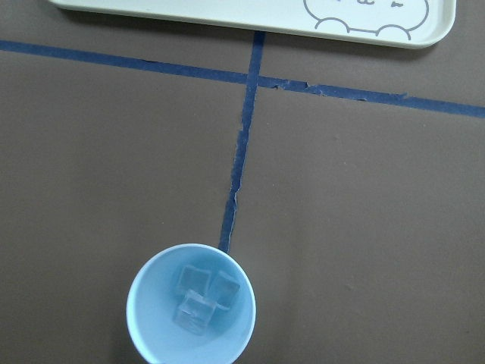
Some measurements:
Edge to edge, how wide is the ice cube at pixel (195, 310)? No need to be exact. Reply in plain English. It's about 1 inch across.
